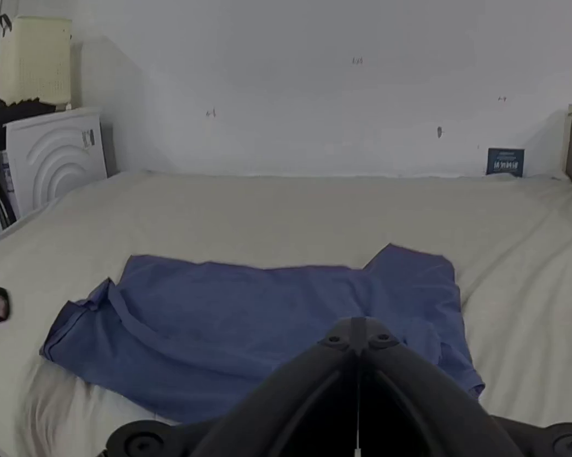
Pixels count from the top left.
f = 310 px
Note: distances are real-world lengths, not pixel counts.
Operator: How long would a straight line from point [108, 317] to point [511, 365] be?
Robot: It's about 57.4 centimetres.
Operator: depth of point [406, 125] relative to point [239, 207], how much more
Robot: Approximately 24.3 centimetres.
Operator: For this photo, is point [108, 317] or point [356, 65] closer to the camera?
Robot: Should be point [108, 317].
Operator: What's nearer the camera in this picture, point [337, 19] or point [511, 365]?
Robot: Point [511, 365] is closest.
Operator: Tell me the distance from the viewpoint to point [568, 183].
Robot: I'd say 83.1 centimetres.
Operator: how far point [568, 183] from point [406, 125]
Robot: Around 71.7 centimetres, point to point.
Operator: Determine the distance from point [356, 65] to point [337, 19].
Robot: Roughly 20.7 centimetres.
